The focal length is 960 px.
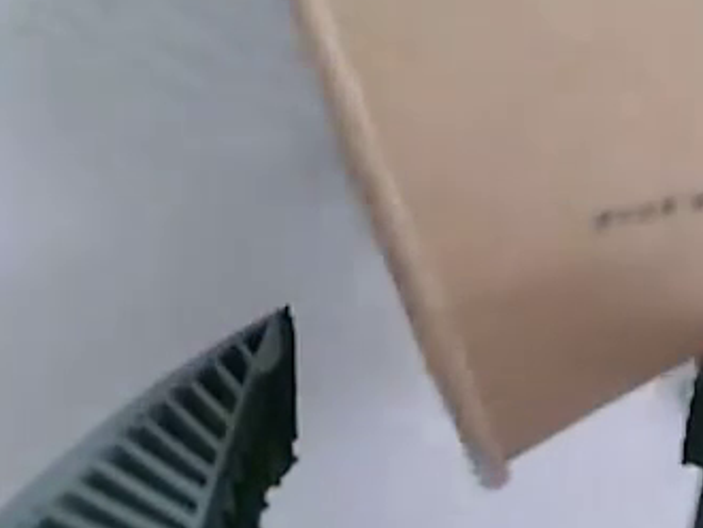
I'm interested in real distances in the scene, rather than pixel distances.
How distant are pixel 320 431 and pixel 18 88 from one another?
0.073 meters

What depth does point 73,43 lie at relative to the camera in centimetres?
14.8

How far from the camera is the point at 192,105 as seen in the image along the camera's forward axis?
14.9 cm

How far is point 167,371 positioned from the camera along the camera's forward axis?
0.518 ft

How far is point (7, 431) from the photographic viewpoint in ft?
0.537

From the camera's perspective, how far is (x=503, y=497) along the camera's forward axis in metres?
0.158

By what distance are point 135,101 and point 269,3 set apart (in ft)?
0.086

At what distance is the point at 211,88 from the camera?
14.8 cm

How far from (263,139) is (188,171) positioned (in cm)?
1.3

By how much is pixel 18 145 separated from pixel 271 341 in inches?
2.33

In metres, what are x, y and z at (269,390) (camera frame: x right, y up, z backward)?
(-0.010, -0.015, -0.117)

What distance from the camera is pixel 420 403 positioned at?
15.7 centimetres

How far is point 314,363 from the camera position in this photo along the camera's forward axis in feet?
0.513

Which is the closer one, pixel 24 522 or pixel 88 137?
pixel 24 522

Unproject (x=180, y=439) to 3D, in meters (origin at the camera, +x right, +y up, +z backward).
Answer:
(-0.019, -0.019, -0.106)

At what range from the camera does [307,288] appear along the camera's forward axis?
0.154 m

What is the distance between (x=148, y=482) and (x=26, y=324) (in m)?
0.069

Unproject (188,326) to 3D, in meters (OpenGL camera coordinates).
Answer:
(-0.026, -0.010, -0.157)
